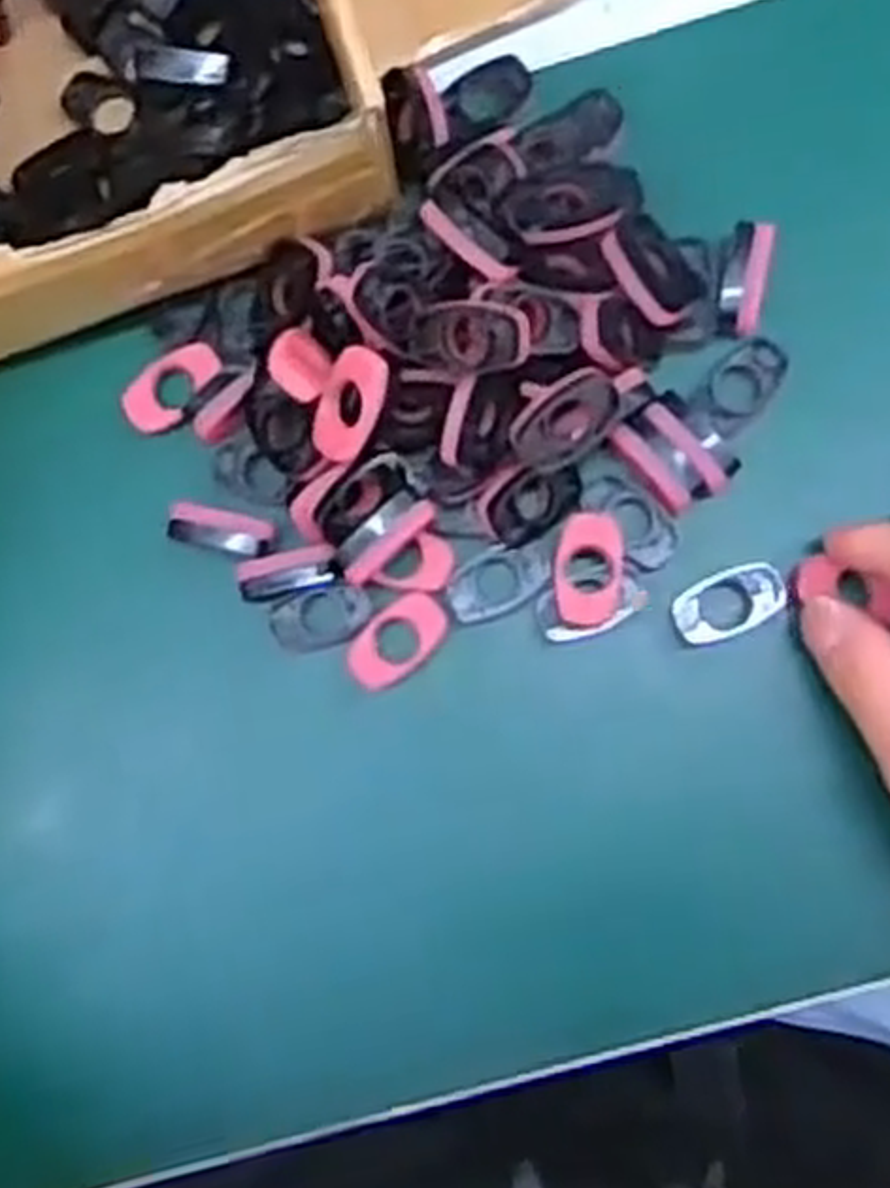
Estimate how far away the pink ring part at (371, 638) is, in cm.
44.6
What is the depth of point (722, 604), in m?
0.433
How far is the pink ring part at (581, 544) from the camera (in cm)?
43.5
